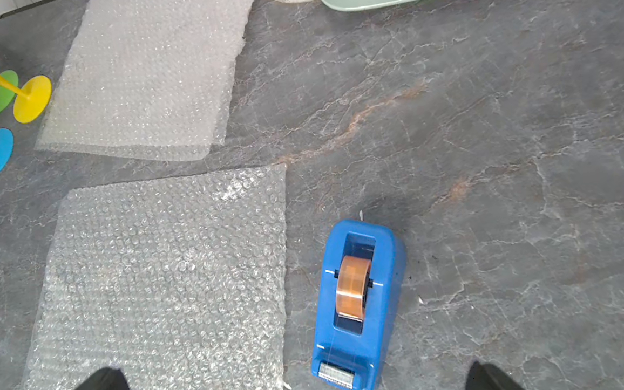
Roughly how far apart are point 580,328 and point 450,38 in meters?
0.252

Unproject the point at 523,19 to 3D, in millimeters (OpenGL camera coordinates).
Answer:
(195, 152, -337)

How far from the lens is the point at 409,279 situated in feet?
1.015

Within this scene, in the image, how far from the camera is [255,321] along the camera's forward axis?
0.337m

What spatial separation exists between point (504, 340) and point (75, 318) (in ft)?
1.381

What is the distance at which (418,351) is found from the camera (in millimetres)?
294

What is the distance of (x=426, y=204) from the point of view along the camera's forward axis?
1.051 ft

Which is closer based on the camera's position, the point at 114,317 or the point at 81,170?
the point at 114,317

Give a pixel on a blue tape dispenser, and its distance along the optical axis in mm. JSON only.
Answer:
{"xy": [358, 303], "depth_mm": 263}

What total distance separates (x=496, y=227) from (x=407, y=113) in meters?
0.122

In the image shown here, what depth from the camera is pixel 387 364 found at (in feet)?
0.979

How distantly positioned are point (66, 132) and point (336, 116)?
37.1 centimetres

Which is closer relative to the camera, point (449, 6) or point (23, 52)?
point (449, 6)

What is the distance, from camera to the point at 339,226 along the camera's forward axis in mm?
289

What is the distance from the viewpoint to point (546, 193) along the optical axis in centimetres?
29.6

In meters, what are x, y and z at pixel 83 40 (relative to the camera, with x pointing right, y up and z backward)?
(-0.341, 0.216, -0.514)

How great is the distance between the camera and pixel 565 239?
285 millimetres

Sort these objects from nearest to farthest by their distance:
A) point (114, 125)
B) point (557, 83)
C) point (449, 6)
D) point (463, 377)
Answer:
point (463, 377), point (557, 83), point (449, 6), point (114, 125)
